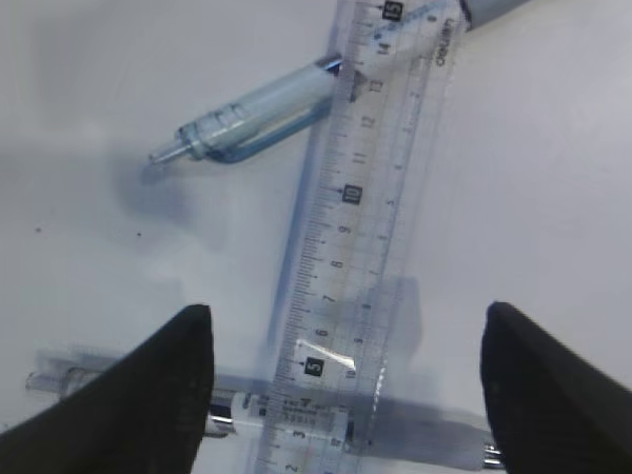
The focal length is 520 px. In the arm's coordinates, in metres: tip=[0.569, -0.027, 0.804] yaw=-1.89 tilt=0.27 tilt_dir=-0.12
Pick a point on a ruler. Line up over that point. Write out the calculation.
Ruler: pixel (366, 163)
Spot straight below the gripper: (351, 308)
Error right in the picture ~ 0.004 m
Error up in the picture ~ 0.040 m
Picture right, in the arm's axes = (cos(yaw), sin(yaw)) = (cos(-1.89), sin(-1.89)) = (-0.314, -0.949)
Picture up, in the arm's axes = (-sin(yaw), cos(yaw)) = (0.949, -0.314)
Move = error right * picture right + error up * picture up = 0.004 * (-0.314, -0.949) + 0.040 * (0.949, -0.314) = (0.037, -0.016) m
New position = tip + move = (0.569, -0.027) + (0.037, -0.016) = (0.606, -0.043) m
Distance to move = sqrt(0.037**2 + (-0.016)**2) = 0.040 m
Lined up already (within 0.02 m)? 0.040 >= 0.02, so no
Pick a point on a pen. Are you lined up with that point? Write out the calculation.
Pen: pixel (233, 132)
Spot straight below the gripper: (351, 308)
Error right in the picture ~ -0.033 m
Error up in the picture ~ 0.048 m
Picture right, in the arm's axes = (cos(yaw), sin(yaw)) = (cos(-1.89), sin(-1.89)) = (-0.314, -0.949)
Picture up, in the arm's axes = (-sin(yaw), cos(yaw)) = (0.949, -0.314)
Move = error right * picture right + error up * picture up = -0.033 * (-0.314, -0.949) + 0.048 * (0.949, -0.314) = (0.056, 0.016) m
New position = tip + move = (0.569, -0.027) + (0.056, 0.016) = (0.625, -0.011) m
Distance to move = sqrt(0.056**2 + 0.016**2) = 0.058 m
Lined up (within 0.02 m)? 0.058 >= 0.02, so no
